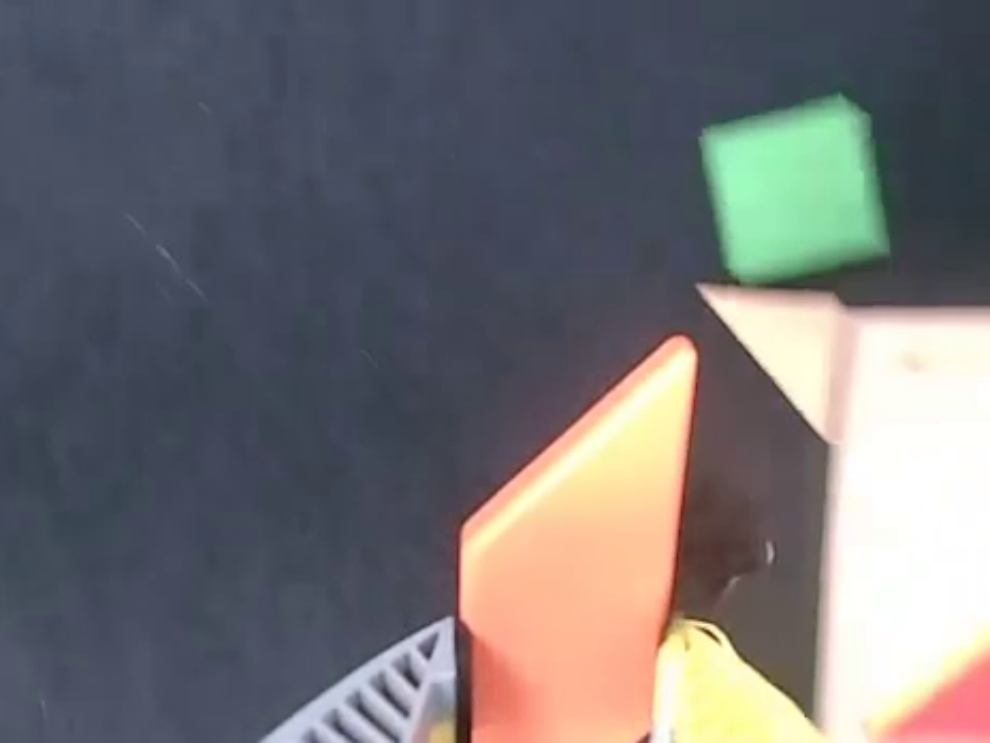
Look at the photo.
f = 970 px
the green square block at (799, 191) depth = 0.230 meters.
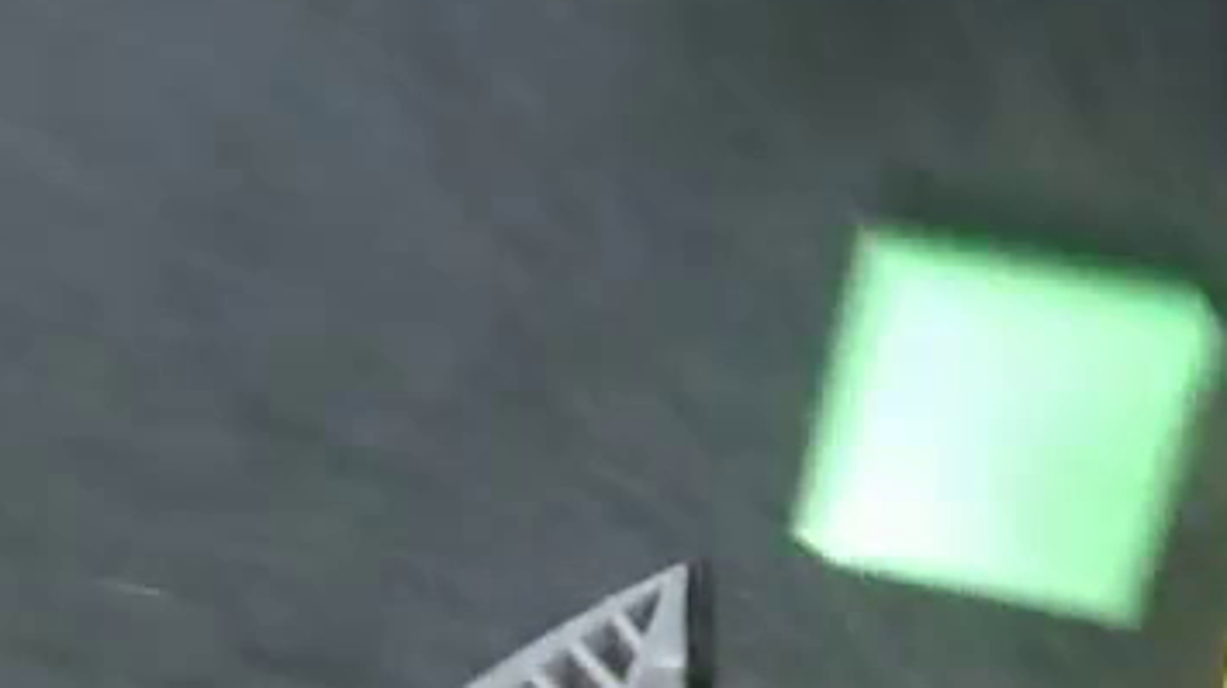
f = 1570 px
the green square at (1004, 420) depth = 0.162 meters.
